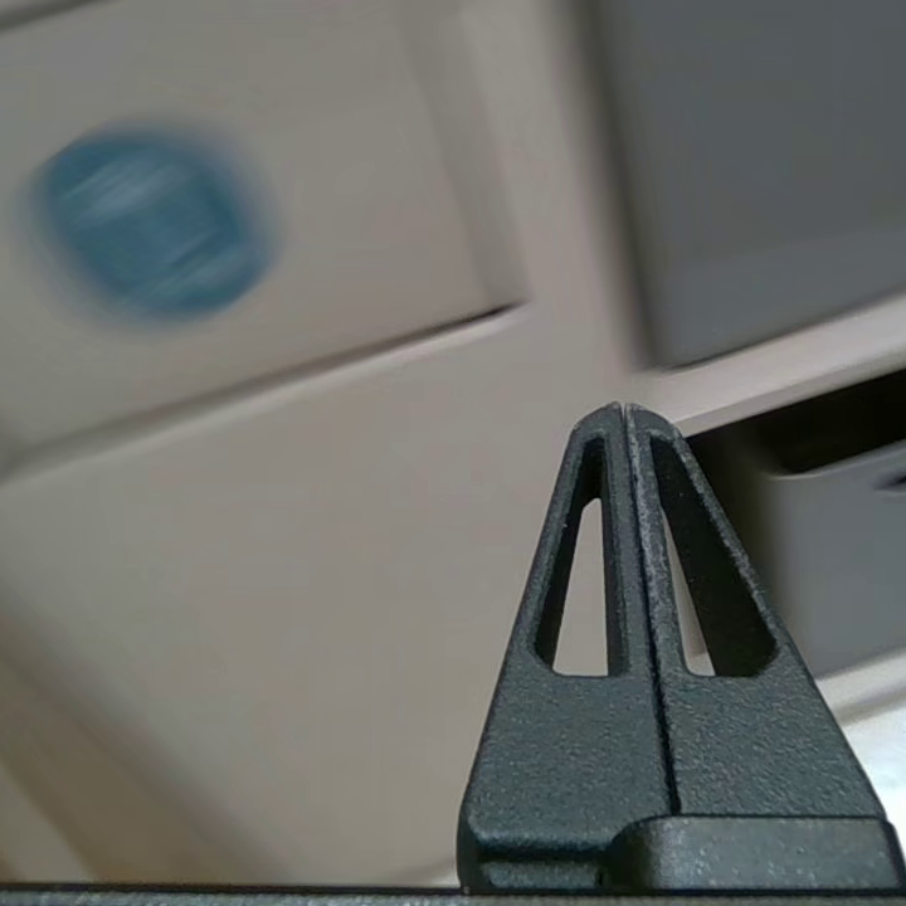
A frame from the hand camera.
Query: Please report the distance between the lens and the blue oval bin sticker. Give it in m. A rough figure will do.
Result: 0.38
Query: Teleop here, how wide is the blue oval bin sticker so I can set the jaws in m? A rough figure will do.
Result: 0.09
